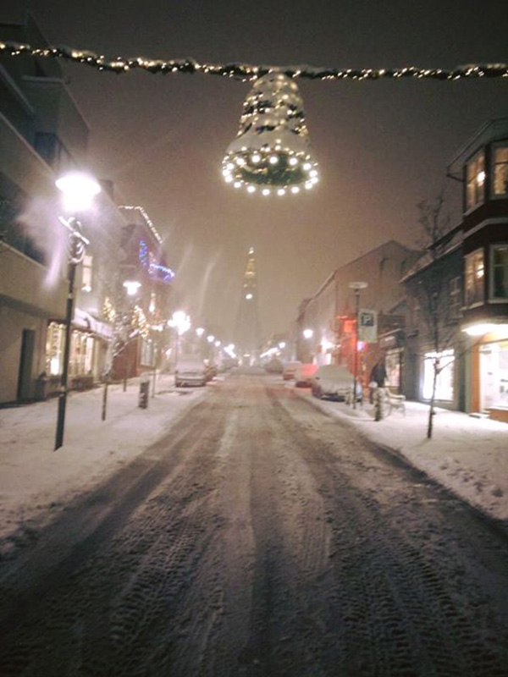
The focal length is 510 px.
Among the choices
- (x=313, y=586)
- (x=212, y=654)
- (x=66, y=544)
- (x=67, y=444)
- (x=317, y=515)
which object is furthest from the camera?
(x=67, y=444)

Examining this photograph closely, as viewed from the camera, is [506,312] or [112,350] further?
[112,350]

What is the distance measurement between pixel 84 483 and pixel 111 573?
128 inches

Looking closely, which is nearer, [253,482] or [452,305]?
[253,482]

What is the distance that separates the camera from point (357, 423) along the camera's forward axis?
15.3 m

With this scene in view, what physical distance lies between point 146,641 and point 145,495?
3.74 m

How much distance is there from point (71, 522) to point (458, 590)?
3928 mm

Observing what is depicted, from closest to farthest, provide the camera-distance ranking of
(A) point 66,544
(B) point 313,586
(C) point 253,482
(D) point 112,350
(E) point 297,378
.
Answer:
(B) point 313,586
(A) point 66,544
(C) point 253,482
(D) point 112,350
(E) point 297,378

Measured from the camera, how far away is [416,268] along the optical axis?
26547mm

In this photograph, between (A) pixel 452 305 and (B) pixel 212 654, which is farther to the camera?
(A) pixel 452 305

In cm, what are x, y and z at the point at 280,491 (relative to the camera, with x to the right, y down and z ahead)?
(37, 214, 721)

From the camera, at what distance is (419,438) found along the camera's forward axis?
40.3ft

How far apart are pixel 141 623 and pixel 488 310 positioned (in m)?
16.3

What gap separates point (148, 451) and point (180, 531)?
16.0 ft

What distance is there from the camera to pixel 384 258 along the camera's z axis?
47.2 m

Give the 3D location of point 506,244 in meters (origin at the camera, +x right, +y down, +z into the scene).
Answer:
(8.38, -3.10, 17.03)

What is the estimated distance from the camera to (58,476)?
7457 mm

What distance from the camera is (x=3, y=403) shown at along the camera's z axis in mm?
17281

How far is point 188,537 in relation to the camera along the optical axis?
5.22 m

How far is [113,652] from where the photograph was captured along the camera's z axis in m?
3.08

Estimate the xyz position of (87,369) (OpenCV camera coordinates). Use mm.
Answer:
(-9047, 1681, 27938)

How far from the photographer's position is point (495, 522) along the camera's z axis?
5.98 m

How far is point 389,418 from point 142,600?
1416cm
